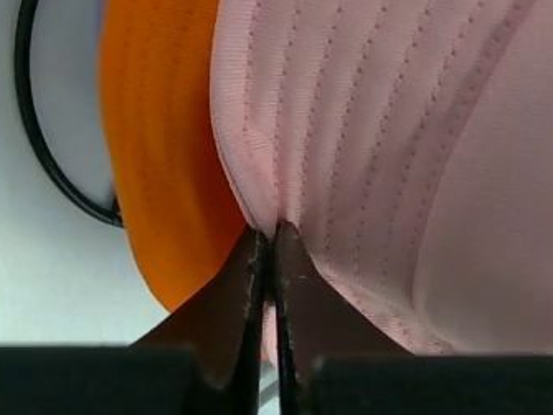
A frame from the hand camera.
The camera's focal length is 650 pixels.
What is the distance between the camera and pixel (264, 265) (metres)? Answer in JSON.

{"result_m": 0.123}

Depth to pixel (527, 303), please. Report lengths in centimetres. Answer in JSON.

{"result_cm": 15.8}

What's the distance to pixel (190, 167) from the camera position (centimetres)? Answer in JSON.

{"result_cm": 14.9}

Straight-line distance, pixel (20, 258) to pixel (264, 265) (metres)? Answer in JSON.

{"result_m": 0.144}

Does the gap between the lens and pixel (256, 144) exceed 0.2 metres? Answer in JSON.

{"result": false}

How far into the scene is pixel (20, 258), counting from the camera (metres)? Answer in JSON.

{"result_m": 0.234}

